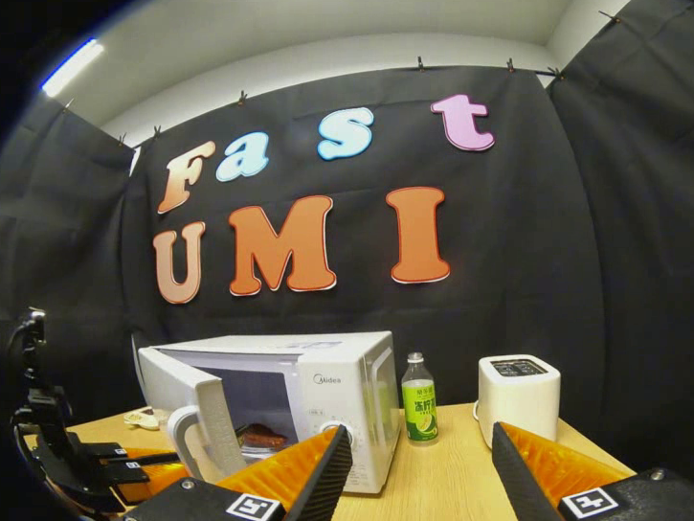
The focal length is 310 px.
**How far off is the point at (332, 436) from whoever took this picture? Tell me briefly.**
From the viewpoint of this photo, the point at (332, 436) is 12.9 centimetres away.

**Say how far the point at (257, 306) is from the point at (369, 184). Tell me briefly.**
Measured in 3D, the distance from the point at (257, 306) to the point at (369, 184) is 50.5 centimetres.

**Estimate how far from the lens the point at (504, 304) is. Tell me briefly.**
From the viewpoint of this photo, the point at (504, 304) is 67.8 centimetres away.

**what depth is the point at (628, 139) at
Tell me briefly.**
The estimated depth of the point at (628, 139) from the camera is 51.2 centimetres.

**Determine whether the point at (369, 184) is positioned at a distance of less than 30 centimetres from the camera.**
No

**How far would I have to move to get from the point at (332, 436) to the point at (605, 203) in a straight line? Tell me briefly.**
Measured in 3D, the distance from the point at (332, 436) to the point at (605, 203) is 91.0 centimetres.

